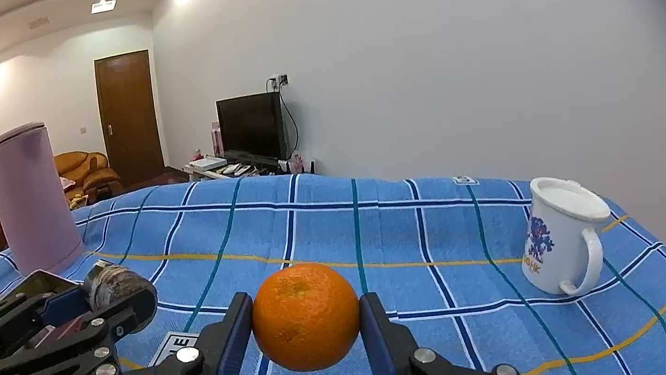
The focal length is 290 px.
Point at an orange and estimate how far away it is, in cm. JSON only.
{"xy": [306, 312], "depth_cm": 10.2}
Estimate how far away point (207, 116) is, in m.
2.624
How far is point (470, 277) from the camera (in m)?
0.252
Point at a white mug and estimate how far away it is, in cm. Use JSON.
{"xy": [550, 223], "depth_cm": 19.2}
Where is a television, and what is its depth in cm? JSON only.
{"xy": [252, 130], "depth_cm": 191.5}
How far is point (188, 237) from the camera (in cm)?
34.3
